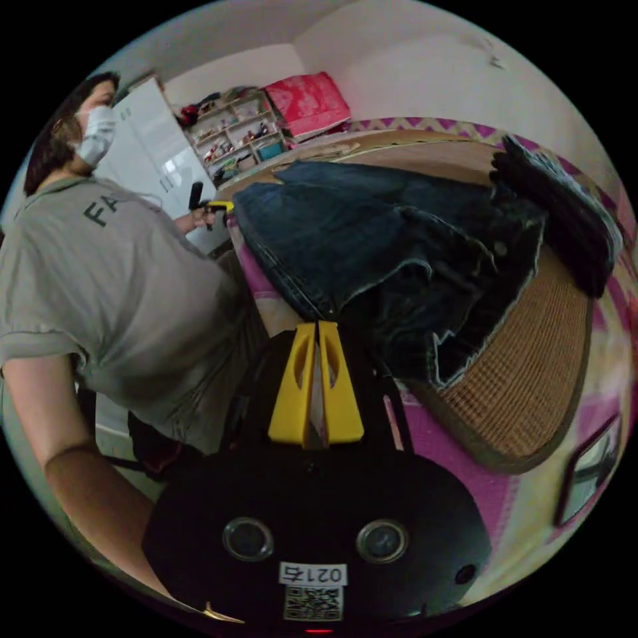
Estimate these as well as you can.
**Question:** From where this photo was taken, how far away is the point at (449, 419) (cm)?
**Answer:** approx. 16.2 centimetres

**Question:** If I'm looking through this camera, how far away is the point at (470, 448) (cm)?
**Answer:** approx. 14.1 centimetres

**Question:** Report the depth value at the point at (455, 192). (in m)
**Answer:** approx. 0.329 metres

